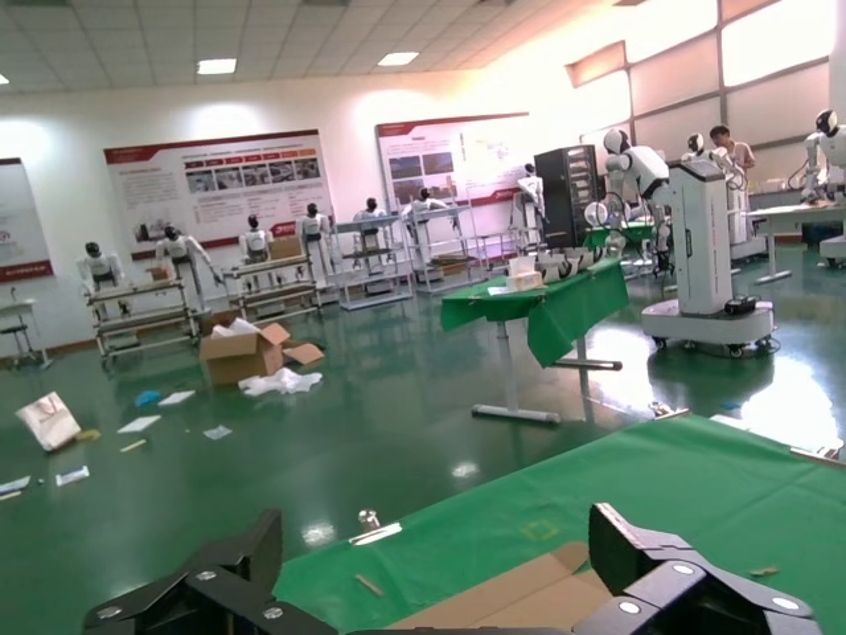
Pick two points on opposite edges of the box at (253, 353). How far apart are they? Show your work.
Physical size ≈ 62.8 cm
Endpoints: (205, 363), (280, 348)
Apparent size = √((280 - 205)² + (363 - 348)²) = 76 px
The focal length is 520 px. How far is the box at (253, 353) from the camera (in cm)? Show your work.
Depth = focal length · physical size / apparent size = 520 · 62.8 / 76 = 429.7 cm
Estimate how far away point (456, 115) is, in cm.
882.1
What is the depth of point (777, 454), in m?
0.79
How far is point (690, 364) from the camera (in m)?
3.24
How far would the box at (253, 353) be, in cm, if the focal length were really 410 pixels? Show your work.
Depth = focal length · physical size / apparent size = 410 · 62.8 / 76 = 338.8 cm
